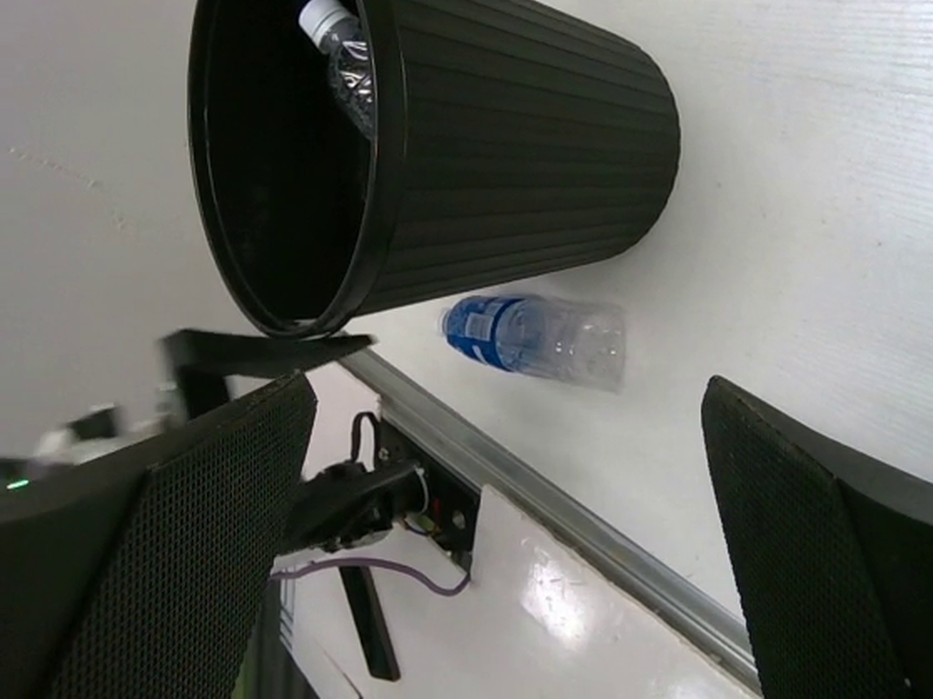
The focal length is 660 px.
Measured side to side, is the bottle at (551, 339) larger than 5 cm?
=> Yes.
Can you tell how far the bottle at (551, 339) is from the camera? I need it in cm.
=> The bottle at (551, 339) is at a depth of 59.4 cm.
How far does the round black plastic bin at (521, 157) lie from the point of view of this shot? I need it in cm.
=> The distance between the lens and the round black plastic bin at (521, 157) is 35.3 cm.
